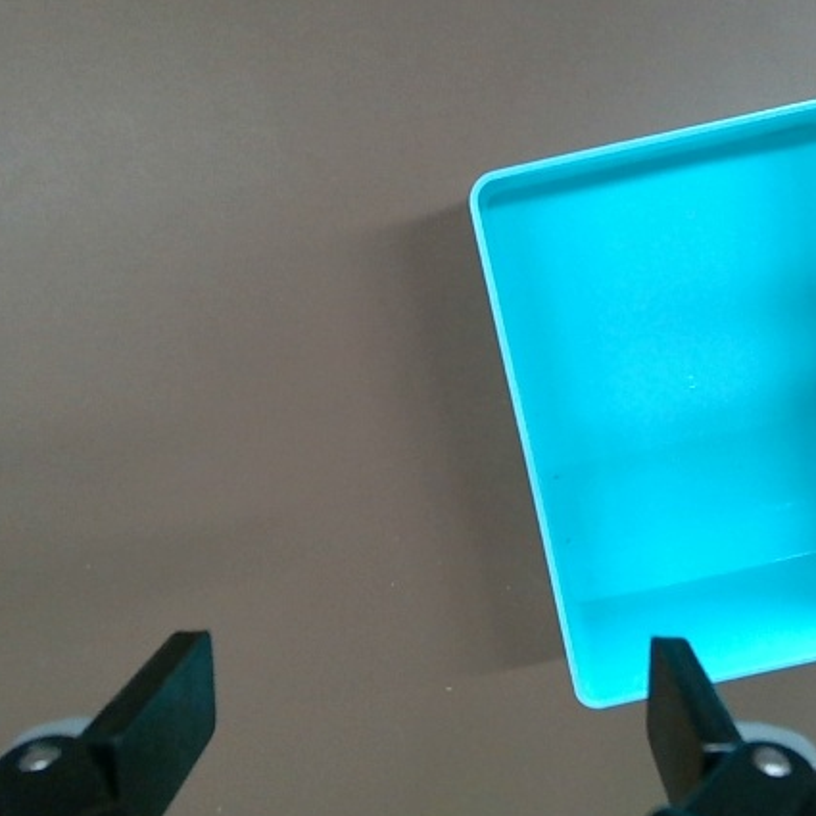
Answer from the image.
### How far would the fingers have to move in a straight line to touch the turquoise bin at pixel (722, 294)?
15.0in

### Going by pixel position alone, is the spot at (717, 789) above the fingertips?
no

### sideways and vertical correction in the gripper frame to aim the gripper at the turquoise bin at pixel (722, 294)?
right: 6.7in and up: 3.1in

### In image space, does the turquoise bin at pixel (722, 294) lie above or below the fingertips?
above

